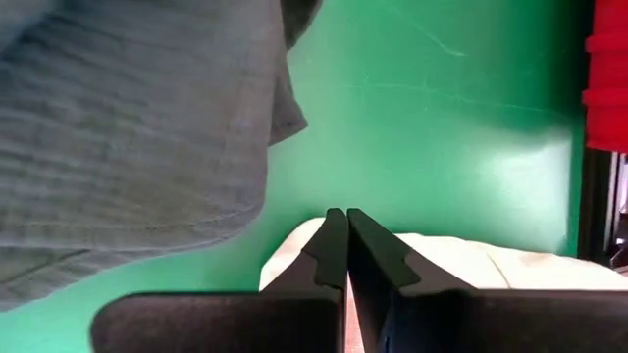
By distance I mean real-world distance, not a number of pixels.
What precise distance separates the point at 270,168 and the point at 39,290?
0.327 ft

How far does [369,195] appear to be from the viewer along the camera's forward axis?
0.583ft

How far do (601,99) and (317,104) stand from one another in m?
0.18

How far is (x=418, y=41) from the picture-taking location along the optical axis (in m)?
0.17

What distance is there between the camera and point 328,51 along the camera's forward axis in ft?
0.50

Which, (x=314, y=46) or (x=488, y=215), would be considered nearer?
(x=314, y=46)

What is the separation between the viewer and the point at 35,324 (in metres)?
0.12

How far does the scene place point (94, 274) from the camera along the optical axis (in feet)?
0.41

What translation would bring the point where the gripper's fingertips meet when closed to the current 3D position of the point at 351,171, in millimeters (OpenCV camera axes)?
(10, -22, 61)

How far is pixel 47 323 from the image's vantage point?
0.12 meters

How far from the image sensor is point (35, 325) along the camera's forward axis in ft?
0.40

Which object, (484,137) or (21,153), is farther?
(484,137)

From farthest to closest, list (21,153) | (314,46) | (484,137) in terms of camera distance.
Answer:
(484,137), (314,46), (21,153)

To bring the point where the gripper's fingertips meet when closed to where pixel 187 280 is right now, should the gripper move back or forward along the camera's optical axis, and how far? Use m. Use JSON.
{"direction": "forward", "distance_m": 0.034}

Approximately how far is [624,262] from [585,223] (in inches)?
1.74

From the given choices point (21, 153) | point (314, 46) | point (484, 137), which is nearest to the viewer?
point (21, 153)

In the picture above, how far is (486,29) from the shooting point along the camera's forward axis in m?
0.19

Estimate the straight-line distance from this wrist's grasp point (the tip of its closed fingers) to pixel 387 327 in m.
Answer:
0.04

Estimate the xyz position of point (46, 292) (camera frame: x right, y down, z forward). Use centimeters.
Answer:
(-10.1, 4.4, 11.9)

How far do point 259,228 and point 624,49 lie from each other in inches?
9.13

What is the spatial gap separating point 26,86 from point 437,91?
0.19 m

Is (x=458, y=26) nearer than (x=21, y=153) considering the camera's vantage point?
No

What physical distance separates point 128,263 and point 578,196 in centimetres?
33.8

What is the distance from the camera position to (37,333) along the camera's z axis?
0.402 ft

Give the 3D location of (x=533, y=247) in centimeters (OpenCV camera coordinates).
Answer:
(17.9, 5.7, 25.5)

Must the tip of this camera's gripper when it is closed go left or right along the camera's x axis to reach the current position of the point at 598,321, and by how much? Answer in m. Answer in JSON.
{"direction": "right", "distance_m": 0.020}

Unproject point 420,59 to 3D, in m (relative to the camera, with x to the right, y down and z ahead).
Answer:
(0.060, -0.066, 0.176)
